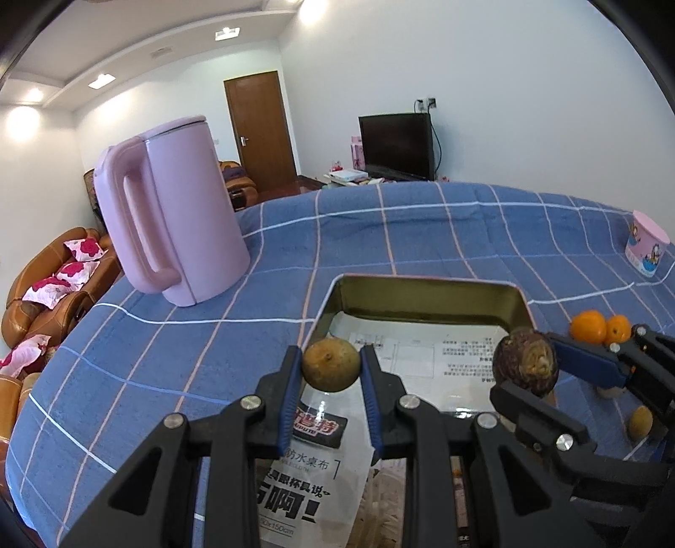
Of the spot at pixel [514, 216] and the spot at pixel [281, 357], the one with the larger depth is the spot at pixel [514, 216].
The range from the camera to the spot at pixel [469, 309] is 0.19 meters.
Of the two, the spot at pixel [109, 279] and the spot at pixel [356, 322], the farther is the spot at pixel [109, 279].
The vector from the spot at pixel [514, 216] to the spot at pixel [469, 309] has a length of 0.22 meters.
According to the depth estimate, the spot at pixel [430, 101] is 1.23 meters from the camera.
